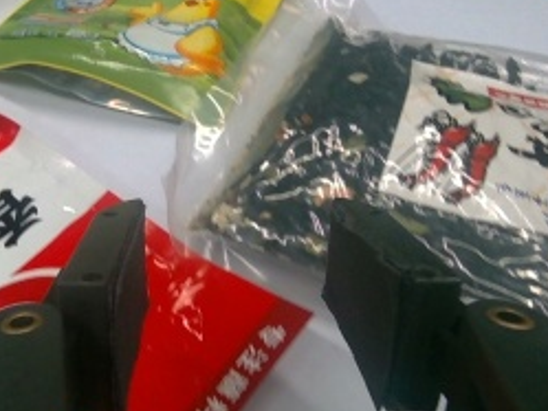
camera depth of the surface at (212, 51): 24.7 cm.
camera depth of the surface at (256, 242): 17.5 cm.
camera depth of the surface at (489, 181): 17.8 cm.
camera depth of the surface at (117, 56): 22.7 cm.
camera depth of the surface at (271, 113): 21.6 cm.
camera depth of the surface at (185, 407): 12.9 cm.
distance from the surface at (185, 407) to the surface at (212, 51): 18.0 cm.
